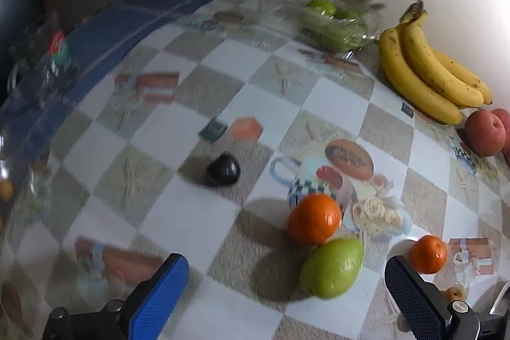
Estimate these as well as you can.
[request] After turning the image a quarter turn counterclockwise, would the dark fruit at (223,171) sit above or below the orange at (314,221)?
1. below 2. above
[reply] 1. below
[request] Camera's view: is leftward or rightward the way to push the dark fruit at (223,171) so it ends up touching the orange at (314,221)?
1. rightward 2. leftward
[reply] 1. rightward
[request] In a top-to-bottom list of what's in the photo, would the dark fruit at (223,171) be placed ahead of the green fruit at (329,273)?
1. yes 2. no
[reply] 1. yes
